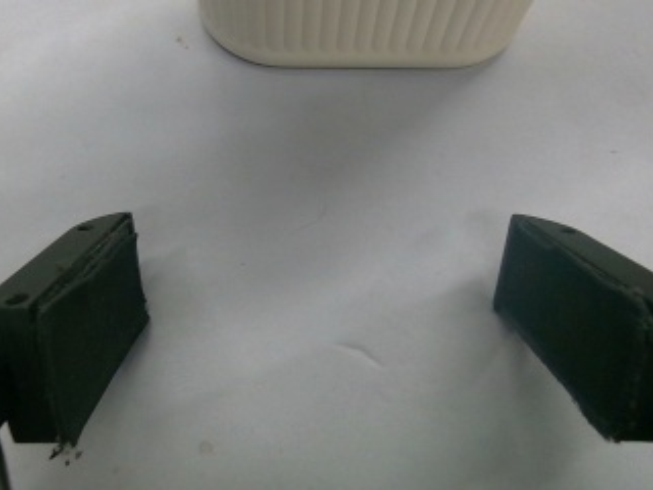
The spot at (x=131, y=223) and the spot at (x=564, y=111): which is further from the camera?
spot at (x=564, y=111)
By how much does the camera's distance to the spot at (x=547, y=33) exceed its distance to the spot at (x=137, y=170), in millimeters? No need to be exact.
34
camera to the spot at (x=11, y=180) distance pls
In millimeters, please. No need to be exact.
108
